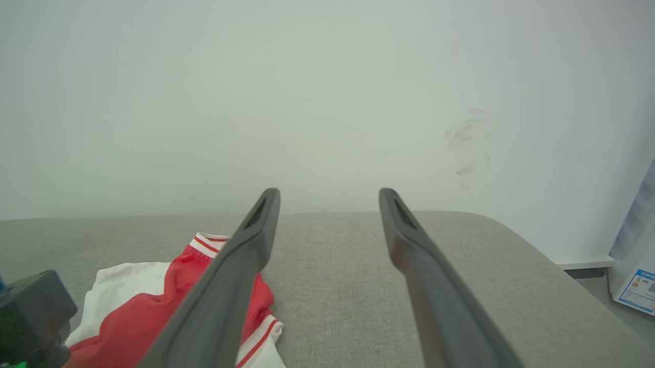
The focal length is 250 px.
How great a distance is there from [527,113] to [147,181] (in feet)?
3.107

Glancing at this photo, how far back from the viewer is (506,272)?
1.033ft

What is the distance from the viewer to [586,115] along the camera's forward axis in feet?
1.886

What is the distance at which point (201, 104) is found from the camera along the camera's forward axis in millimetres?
557

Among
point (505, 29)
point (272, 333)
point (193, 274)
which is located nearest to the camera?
point (272, 333)

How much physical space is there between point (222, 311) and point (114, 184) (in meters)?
0.765

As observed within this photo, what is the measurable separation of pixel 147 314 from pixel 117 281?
0.122 meters

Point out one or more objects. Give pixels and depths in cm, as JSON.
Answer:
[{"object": "garment", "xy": [133, 312], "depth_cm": 20.8}]

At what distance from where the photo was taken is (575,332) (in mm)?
232

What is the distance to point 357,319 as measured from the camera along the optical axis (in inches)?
9.73

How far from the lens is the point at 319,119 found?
57.3 centimetres

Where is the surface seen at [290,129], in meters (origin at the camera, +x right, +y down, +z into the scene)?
(-0.084, -0.123, 0.580)

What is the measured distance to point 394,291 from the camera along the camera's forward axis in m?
0.282

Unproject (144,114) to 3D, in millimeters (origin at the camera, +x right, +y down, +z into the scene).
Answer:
(-421, -156, 563)

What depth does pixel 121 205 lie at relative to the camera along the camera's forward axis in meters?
0.645

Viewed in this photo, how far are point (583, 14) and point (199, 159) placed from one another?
927 mm

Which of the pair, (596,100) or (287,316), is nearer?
(287,316)

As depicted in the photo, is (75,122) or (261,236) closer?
(261,236)
